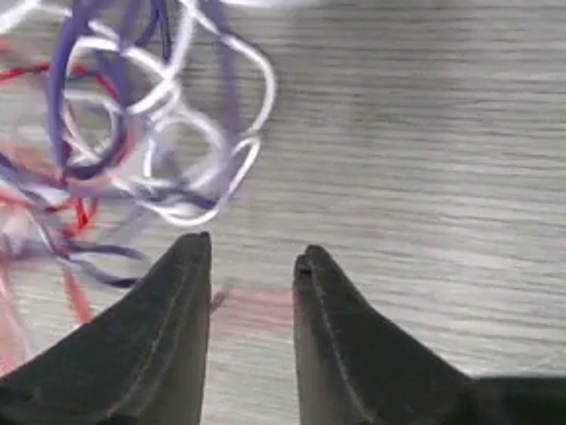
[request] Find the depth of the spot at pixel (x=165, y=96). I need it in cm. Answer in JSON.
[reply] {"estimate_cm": 18.2}
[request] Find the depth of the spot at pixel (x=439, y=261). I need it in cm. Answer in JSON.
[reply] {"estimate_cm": 18.7}
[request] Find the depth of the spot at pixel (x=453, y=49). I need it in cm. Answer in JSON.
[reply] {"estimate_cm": 15.5}
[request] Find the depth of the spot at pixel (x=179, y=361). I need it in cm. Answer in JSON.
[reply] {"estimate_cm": 10.3}
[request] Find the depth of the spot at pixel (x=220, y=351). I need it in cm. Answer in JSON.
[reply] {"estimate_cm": 22.8}
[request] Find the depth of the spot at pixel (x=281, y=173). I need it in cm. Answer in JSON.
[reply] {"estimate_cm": 18.5}
